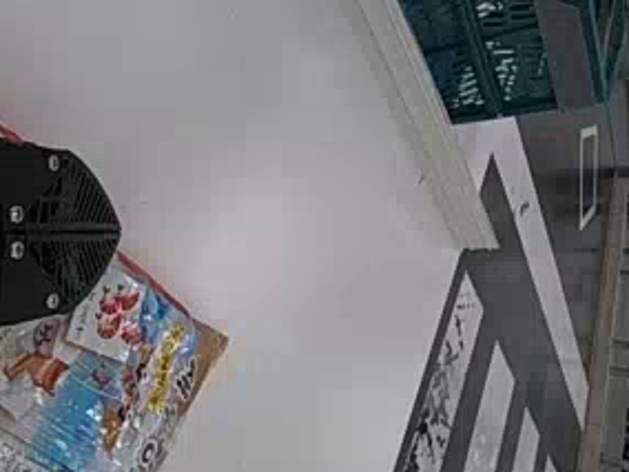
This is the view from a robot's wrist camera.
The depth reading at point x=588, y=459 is 18.1 ft.
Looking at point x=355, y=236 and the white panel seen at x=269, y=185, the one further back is point x=355, y=236.
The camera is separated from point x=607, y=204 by 23.1 ft.
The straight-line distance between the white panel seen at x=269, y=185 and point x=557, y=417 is 16.8 ft.
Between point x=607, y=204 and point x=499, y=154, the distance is 15.6 ft.
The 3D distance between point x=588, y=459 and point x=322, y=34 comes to 21.1 ft.
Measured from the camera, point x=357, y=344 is 1.4 ft away.
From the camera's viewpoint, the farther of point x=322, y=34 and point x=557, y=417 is point x=557, y=417.
